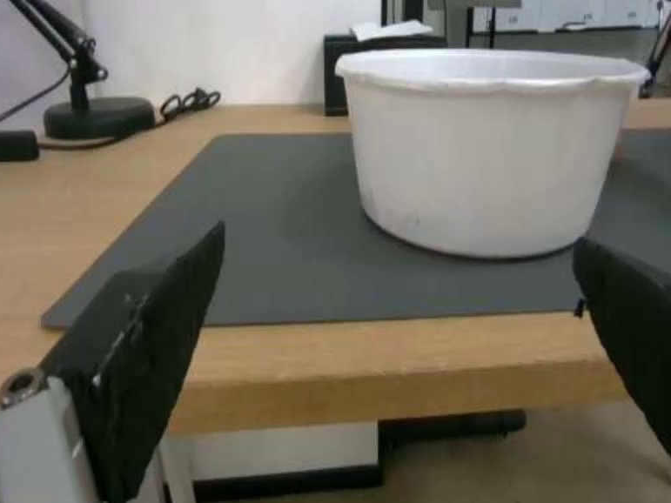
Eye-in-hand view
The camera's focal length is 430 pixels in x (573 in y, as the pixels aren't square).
The spot at pixel <668, 415>: more than 4 centimeters from the lens or not?
(a) No
(b) Yes
-> (b) Yes
The spot at pixel <506, 386>: more than 10 centimeters from the lens or not?
(a) Yes
(b) No
-> (a) Yes
The spot at pixel <468, 437>: more than 50 centimeters from the lens or not?
(a) Yes
(b) No
-> (a) Yes
The spot at pixel <162, 70>: more than 40 centimeters from the lens or not?
(a) No
(b) Yes
-> (b) Yes
The spot at pixel <441, 194>: more than 50 centimeters from the lens or not?
(a) Yes
(b) No
-> (b) No
The spot at pixel <546, 415>: more than 66 centimeters from the lens or not?
(a) No
(b) Yes
-> (b) Yes
Quick check: how far is the spot at pixel <546, 415> from the spot at pixel <441, 194>?
(a) 227.7 centimeters
(b) 71.3 centimeters
(c) 406.9 centimeters
(d) 127.4 centimeters
-> (d) 127.4 centimeters
